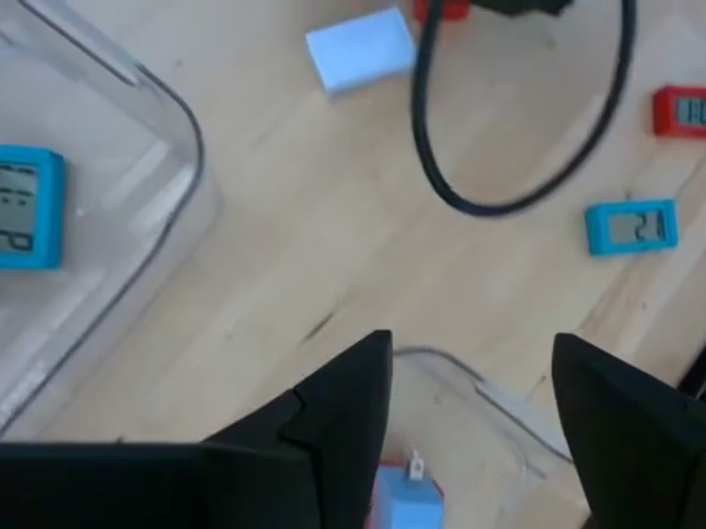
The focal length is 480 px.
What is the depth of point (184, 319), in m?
0.27
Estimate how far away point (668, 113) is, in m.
0.34
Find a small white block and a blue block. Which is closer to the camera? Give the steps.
Small white block: at (361, 50), depth ≈ 28.7 cm
Blue block: at (408, 500), depth ≈ 23.2 cm
Comparison: 23.2 < 28.7
Closer to the camera: blue block
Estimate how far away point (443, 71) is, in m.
0.31
